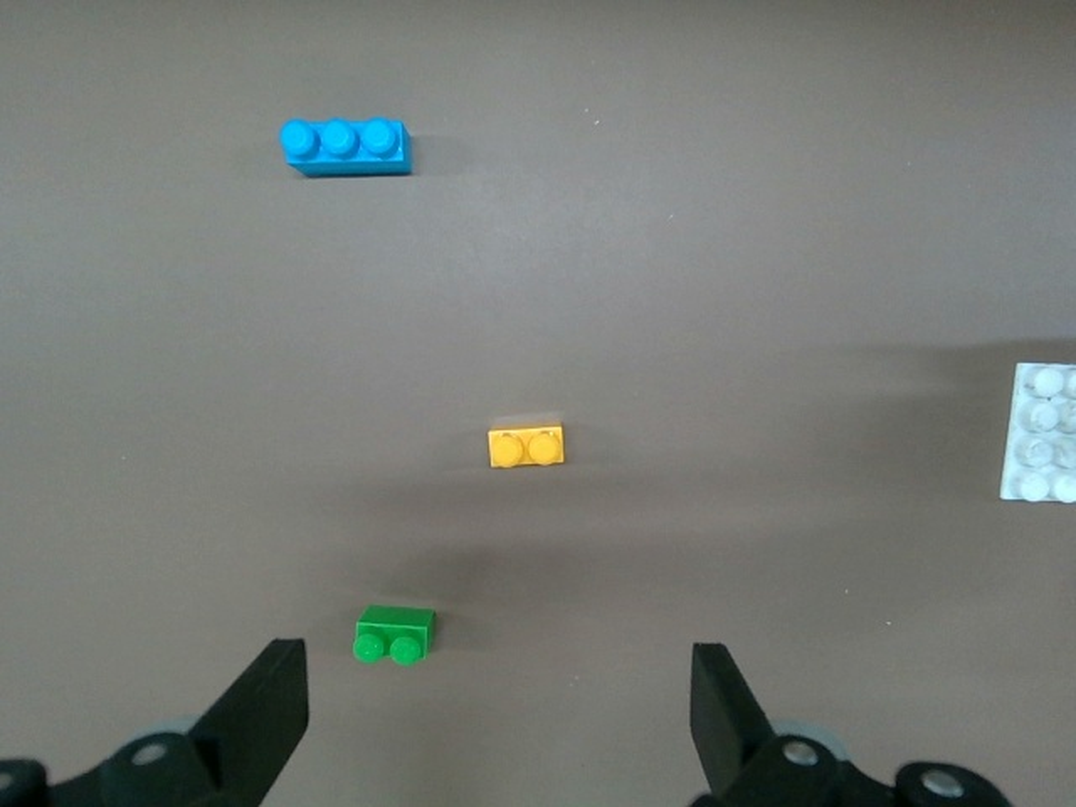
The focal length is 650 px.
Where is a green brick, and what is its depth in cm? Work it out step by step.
Location: (394, 631)
Opposite edges: (356, 632), (432, 638)
Apparent span = sqrt((432 - 356)^2 + (638 - 632)^2) = 76 px
Real span ≈ 6.5 cm
Distance = focal length * real span / apparent span = 650 * 6.5 / 76 = 55.6 cm
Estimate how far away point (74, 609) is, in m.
0.598
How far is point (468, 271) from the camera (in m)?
0.567
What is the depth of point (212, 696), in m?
0.611
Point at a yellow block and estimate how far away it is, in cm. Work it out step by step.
Location: (535, 444)
Opposite edges: (489, 449), (563, 443)
Apparent span = sqrt((563 - 489)^2 + (449 - 443)^2) = 74 px
Real span ≈ 6.1 cm
Distance = focal length * real span / apparent span = 650 * 6.1 / 74 = 53.6 cm
